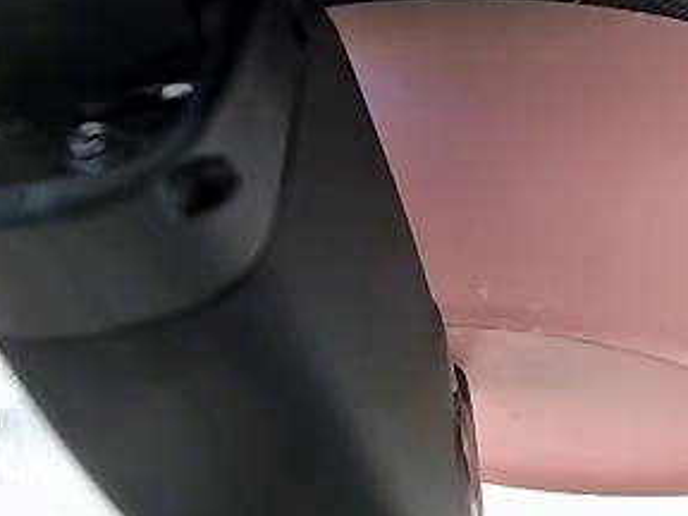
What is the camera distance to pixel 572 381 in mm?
153

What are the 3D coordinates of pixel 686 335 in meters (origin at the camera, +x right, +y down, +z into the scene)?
(0.042, 0.010, 0.083)

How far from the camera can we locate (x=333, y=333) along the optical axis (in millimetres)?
65

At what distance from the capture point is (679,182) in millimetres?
82

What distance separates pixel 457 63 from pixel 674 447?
0.378ft

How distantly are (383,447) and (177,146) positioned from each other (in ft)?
0.12

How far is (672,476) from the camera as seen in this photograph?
0.541ft

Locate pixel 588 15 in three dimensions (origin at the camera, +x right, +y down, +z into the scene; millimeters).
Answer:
(29, -29, 83)

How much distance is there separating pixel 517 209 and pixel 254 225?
0.130ft

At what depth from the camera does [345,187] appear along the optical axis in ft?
0.22

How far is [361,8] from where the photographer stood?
8.8 centimetres

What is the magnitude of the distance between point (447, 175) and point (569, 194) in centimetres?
1.5

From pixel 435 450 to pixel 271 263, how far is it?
3.8 cm

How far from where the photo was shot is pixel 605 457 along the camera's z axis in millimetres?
166

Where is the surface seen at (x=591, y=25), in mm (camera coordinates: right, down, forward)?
(29, -28, 83)

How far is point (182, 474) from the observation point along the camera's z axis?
6.8 centimetres

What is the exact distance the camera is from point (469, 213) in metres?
0.09

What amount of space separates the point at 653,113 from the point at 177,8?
5.5 cm
